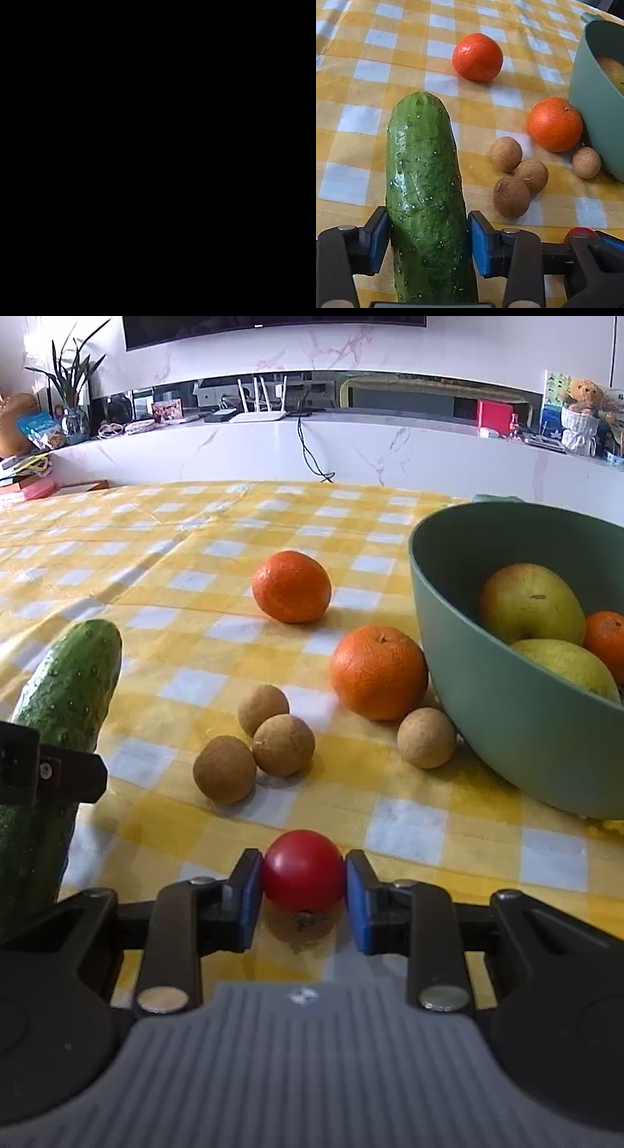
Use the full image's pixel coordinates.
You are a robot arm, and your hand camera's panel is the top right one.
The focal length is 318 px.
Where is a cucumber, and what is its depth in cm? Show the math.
Location: (424, 184)
Endpoints: (386, 205), (463, 195)
Size in pixels = √((463 − 386)² + (205 − 195)²) = 78 px
Actual size ≈ 3.6 cm
Depth = focal length × actual size / size in pixels = 318 × 3.6 / 78 = 14.7 cm
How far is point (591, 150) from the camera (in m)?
0.239
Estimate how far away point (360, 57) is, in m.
0.281
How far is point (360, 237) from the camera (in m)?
0.108
